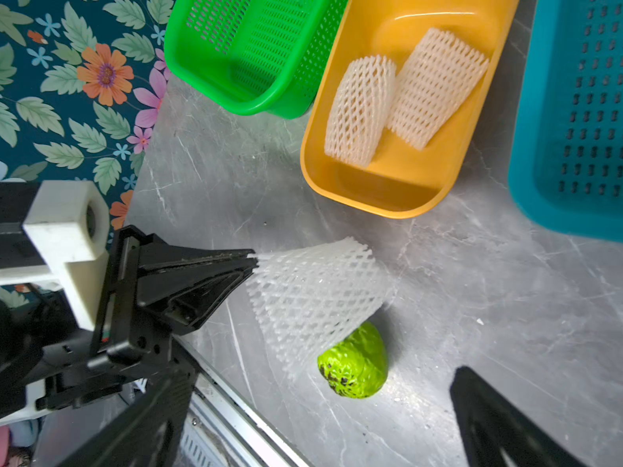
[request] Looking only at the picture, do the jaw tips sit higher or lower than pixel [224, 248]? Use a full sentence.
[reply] The jaw tips are lower in the picture.
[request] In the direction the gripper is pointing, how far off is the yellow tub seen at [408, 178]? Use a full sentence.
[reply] The gripper's remaining advance to be level with the yellow tub seen at [408, 178] is 23.3 centimeters.
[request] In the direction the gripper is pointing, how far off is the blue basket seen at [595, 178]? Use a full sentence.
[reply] The gripper's remaining advance to be level with the blue basket seen at [595, 178] is 16.2 centimeters.
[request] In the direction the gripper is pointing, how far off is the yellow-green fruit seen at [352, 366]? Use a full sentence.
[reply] The gripper's remaining advance to be level with the yellow-green fruit seen at [352, 366] is 10.5 centimeters.
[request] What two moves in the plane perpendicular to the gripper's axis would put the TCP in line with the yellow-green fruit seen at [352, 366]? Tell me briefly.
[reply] You'd move 3.6 centimeters right and 12.6 centimeters down.
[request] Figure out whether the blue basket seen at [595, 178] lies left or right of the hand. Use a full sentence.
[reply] The side of the gripper that the blue basket seen at [595, 178] is on is the right.
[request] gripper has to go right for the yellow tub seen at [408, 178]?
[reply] Yes.
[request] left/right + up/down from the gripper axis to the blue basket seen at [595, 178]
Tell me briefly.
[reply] The gripper should go 24.0 centimeters right and 2.4 centimeters up.
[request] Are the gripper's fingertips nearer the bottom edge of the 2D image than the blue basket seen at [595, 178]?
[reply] Yes.
